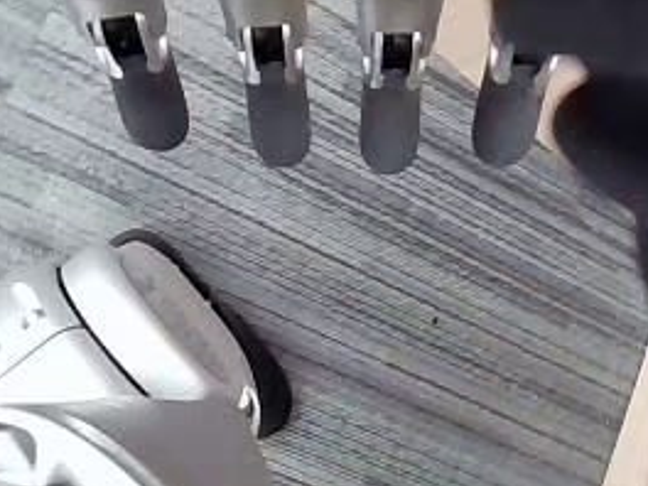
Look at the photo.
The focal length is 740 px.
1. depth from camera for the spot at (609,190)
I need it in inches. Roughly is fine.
2 in, roughly.
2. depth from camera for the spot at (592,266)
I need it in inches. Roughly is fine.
27 in, roughly.
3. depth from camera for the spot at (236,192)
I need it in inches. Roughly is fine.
24 in, roughly.
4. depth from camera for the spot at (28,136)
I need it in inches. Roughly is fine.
22 in, roughly.
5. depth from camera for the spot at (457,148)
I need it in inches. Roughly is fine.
26 in, roughly.
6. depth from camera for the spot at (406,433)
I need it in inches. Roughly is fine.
24 in, roughly.
